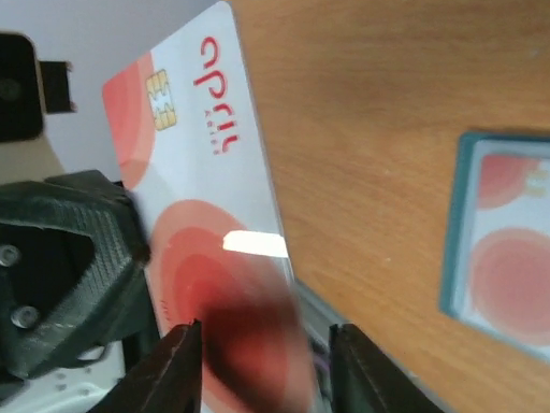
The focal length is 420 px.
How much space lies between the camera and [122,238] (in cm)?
10.1

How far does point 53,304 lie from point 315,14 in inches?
12.42

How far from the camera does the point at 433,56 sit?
25.0 cm

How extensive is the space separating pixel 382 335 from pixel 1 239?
0.832 ft

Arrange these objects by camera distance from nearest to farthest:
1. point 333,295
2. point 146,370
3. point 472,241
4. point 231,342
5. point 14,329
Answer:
point 146,370 → point 231,342 → point 14,329 → point 472,241 → point 333,295

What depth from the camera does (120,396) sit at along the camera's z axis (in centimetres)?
6.3

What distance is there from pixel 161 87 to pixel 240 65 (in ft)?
0.077

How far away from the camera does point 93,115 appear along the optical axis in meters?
0.602

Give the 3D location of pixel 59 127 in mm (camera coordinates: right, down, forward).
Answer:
(-306, -112, 585)

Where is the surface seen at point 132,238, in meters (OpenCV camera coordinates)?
(-0.035, 0.008, 0.102)

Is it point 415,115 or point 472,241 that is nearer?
point 472,241

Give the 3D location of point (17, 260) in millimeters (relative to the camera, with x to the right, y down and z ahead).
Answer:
(-85, 18, 137)

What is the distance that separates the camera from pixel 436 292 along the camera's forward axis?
26.0 cm

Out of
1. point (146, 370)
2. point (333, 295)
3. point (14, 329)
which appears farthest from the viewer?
point (333, 295)

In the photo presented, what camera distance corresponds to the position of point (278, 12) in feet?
1.370

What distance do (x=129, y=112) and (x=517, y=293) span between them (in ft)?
0.617

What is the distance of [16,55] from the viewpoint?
157 mm

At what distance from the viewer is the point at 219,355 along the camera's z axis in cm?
9.5

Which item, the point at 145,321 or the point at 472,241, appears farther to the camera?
the point at 472,241

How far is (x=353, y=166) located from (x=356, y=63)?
76 millimetres

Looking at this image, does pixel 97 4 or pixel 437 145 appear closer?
pixel 437 145

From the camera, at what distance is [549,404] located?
0.202m

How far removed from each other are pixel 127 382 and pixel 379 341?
271mm
